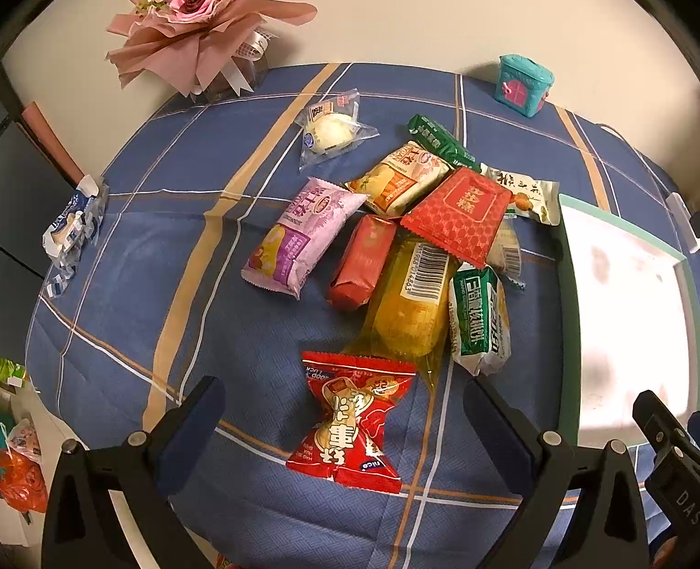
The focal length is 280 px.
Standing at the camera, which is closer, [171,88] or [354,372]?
[354,372]

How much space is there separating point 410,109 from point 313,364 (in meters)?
0.335

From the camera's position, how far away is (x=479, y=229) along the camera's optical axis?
171 millimetres

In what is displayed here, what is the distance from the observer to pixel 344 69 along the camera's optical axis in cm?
39.5

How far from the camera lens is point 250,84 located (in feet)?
1.277

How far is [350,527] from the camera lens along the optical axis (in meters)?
0.137

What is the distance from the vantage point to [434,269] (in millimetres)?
173

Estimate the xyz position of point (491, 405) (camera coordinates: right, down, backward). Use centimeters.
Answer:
(4.8, 4.0, -7.8)

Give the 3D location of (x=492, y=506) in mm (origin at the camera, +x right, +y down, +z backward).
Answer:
(103, 155, -132)

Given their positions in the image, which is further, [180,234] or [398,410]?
[180,234]

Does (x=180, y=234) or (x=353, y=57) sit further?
(x=353, y=57)

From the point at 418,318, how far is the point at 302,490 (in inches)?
5.54

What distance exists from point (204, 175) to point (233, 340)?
0.219 m

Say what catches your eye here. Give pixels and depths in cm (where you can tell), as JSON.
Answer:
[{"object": "pink flower bouquet", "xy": [199, 31]}, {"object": "flat red packet", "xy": [458, 213], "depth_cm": 17.8}, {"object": "red bar", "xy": [363, 263], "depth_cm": 17.6}, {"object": "yellow packet", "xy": [413, 304], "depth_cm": 16.2}, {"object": "crumpled blue-white wrapper", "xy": [71, 222]}, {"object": "pink packet", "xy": [299, 238], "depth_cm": 19.5}]

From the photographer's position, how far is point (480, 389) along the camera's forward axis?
0.287 ft

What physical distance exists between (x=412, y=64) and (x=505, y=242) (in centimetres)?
41.2

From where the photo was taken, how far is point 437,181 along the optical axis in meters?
0.228

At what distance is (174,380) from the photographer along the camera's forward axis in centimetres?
19.1
